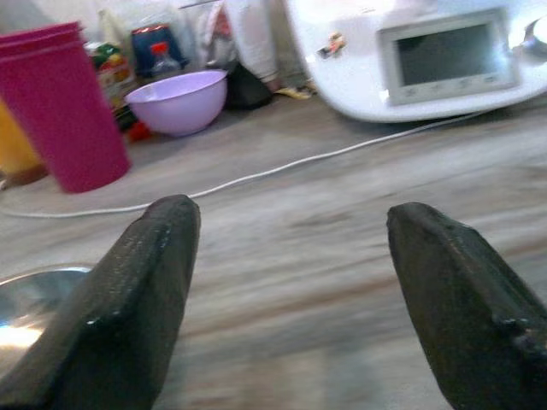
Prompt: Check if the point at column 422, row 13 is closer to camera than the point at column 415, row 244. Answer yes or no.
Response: no

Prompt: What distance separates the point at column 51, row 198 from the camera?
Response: 38.9 cm

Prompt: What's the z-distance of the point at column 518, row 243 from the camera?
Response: 20.4 cm

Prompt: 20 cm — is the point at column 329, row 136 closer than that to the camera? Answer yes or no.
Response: no

